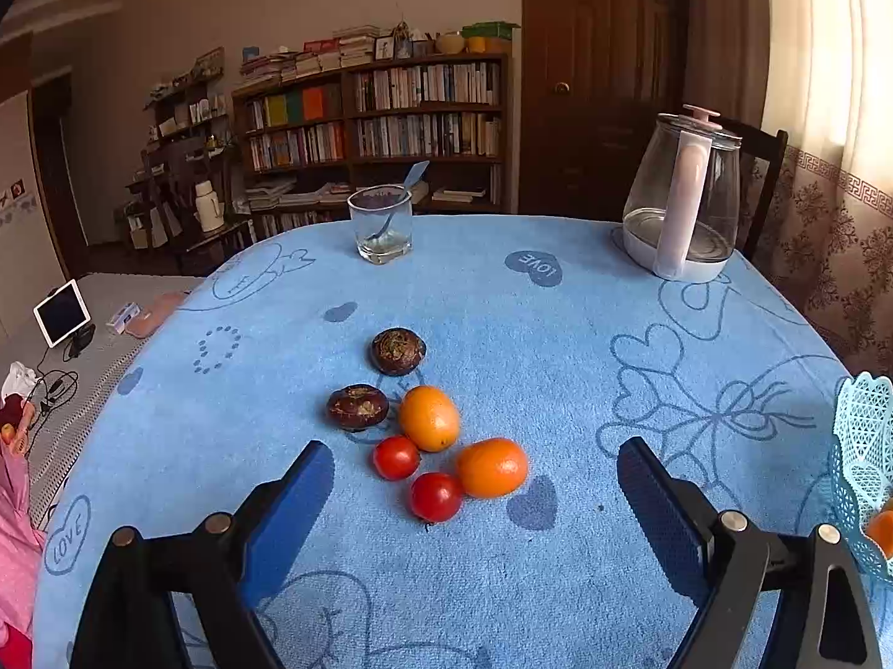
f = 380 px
Input: would the loose fruit located at (430, 418) be more than 3 centimeters across
Reply YES or NO.
Output: YES
Input: Now determine: the blue tablecloth located at (541, 610) or the loose fruit located at (430, 418), which is farther from the camera?
Output: loose fruit
